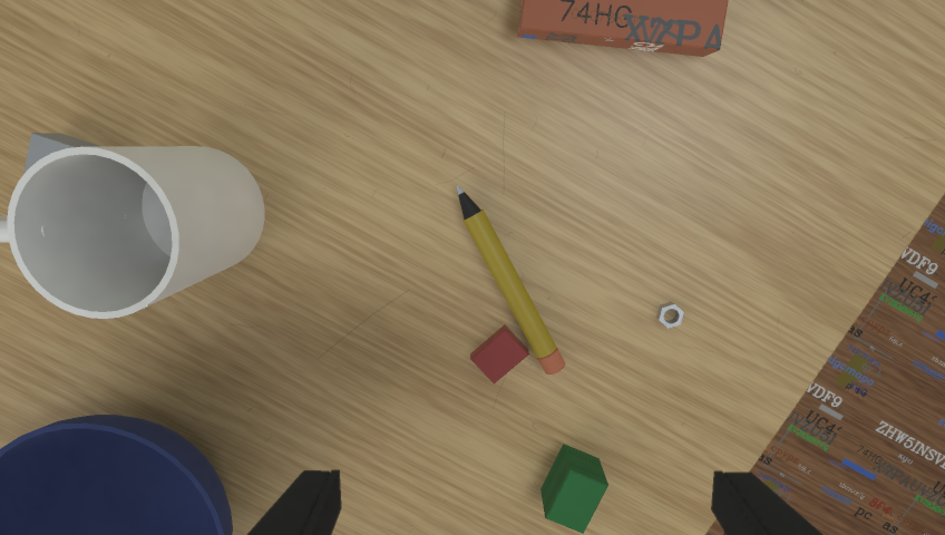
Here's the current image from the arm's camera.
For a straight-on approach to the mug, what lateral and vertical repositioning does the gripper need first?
left: 20.6cm and up: 3.5cm
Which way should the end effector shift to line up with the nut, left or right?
right
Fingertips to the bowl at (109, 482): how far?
35.4cm
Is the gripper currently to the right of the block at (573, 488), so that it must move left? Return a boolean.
false
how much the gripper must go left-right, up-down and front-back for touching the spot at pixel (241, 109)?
left: 14.7cm, up: 9.9cm and forward: 22.8cm
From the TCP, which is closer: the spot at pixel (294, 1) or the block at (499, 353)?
the block at (499, 353)
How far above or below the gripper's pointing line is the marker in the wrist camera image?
up: 0.2cm
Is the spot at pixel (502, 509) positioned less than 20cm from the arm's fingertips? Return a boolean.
false
